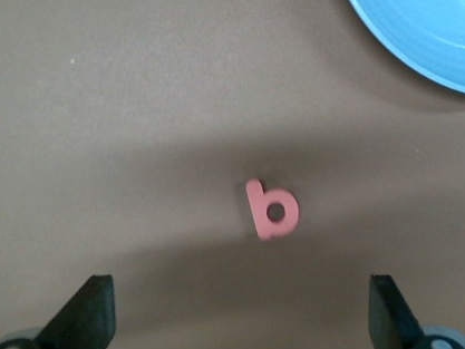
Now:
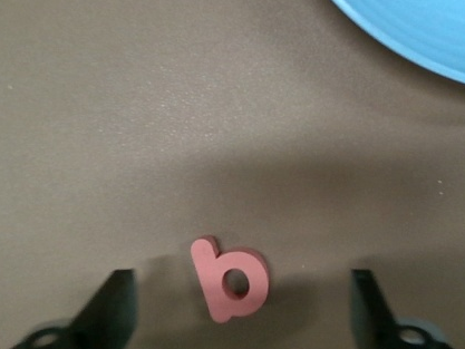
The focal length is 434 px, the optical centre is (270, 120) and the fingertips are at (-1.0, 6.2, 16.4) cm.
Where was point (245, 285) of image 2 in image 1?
[282, 213]
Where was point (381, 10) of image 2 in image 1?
[391, 27]
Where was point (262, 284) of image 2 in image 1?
[294, 214]
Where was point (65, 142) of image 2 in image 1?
[152, 104]
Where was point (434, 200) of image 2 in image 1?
[412, 162]
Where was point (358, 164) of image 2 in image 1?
[363, 135]
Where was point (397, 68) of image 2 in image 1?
[394, 68]
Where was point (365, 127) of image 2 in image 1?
[369, 109]
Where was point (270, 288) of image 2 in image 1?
[299, 217]
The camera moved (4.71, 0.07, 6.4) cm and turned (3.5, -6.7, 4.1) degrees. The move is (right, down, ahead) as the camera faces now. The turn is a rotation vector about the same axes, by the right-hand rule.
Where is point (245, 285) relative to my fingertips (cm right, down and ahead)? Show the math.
Same point in image 1: (282, 213)
Lens distortion: small
Without the rotation = (282, 213) rotated by (-3.5, 6.7, -4.1) degrees = (342, 239)
Shift in x = 342 - 245 = 97 px
Pixels from centre = 342 - 270 = 72 px
Depth = (focal length × move right - pixels from centre × move ahead) / shift = (434 × 4.71 - 72 × 6.4) / 97 = (2044.14 - 460.8) / 97 = 1583.34 / 97 = 16.3 cm
Right of the camera = (x - centre x) × depth / focal length = (245 - 270) × 16.3 / 434 = -0.9 cm
Down from the camera = (y - centre y) × depth / focal length = (285 - 120) × 16.3 / 434 = 6.2 cm
Offset = (right, down, depth) - fingertips = (-0.9, 6.2, 16.3) - (-1.0, 6.2, 16.4) = (0.1, 0.0, -0.1) cm
Between the fingers? yes
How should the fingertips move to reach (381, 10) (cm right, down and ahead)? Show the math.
Same point in image 1: (391, 27)
Lens distortion: small
Without the rotation = (391, 27) rotated by (-3.5, 6.7, -4.1) degrees = (440, 41)
Shift in x = 440 - 381 = 59 px
Pixels from centre = 440 - 270 = 170 px
Depth = (focal length × move right - pixels from centre × move ahead) / shift = (434 × 4.71 - 170 × 6.4) / 59 = (2044.14 - 1088) / 59 = 956.14 / 59 = 16.2 cm
Right of the camera = (x - centre x) × depth / focal length = (381 - 270) × 16.2 / 434 = 4.1 cm
Down from the camera = (y - centre y) × depth / focal length = (10 - 120) × 16.2 / 434 = -4.1 cm
Offset = (right, down, depth) - fingertips = (4.1, -4.1, 16.2) - (-1.0, 6.2, 16.4) = (5.1, -10.3, -0.2) cm
Between the fingers? no
